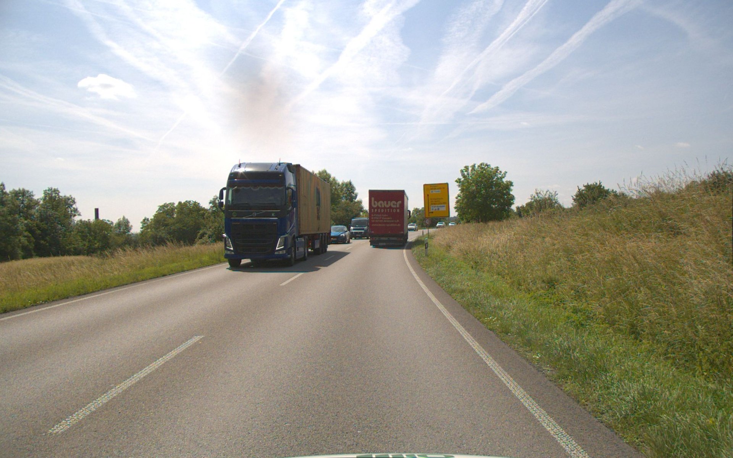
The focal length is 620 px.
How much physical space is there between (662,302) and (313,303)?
639 cm

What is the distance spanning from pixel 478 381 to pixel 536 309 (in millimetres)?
5023

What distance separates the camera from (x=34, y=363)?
6.95 m

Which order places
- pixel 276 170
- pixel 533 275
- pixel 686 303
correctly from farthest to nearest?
pixel 276 170 → pixel 533 275 → pixel 686 303

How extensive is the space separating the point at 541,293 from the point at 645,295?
11.1 ft

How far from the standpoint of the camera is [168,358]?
7148 mm

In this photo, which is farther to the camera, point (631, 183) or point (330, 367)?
point (631, 183)

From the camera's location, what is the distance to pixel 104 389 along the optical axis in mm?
5788

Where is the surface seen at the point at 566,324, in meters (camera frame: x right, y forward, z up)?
(2.84, 9.02, -1.38)

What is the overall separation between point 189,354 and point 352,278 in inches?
440

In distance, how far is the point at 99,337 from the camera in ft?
27.8

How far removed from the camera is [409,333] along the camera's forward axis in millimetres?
8955

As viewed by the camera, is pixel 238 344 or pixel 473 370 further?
pixel 238 344

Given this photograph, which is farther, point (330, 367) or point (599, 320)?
point (599, 320)

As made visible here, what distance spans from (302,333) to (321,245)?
82.4ft

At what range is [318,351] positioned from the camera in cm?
760

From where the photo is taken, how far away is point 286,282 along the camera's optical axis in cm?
1701

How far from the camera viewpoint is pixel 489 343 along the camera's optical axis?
326 inches

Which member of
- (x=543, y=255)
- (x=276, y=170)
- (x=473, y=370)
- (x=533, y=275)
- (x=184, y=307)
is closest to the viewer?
(x=473, y=370)

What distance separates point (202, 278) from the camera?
61.4 ft

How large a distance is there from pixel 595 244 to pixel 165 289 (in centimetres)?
1032

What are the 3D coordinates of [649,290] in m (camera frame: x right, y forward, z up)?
(4.03, 8.94, -0.90)

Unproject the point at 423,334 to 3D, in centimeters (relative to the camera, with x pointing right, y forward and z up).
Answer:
(74, 882, -149)
